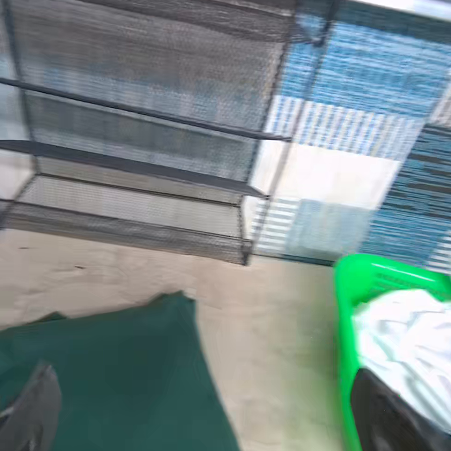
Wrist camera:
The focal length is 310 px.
1. In image coordinates, must the green basket at (368, 275) move up or down to reach the fabric at (145, 434)?
Down.
2. In the photo, is the fabric at (145, 434) further right or further left than the green basket at (368, 275)?
Left.
3. To be at the green basket at (368, 275), must the fabric at (145, 434) go farther from the camera or closer to it?
Farther.
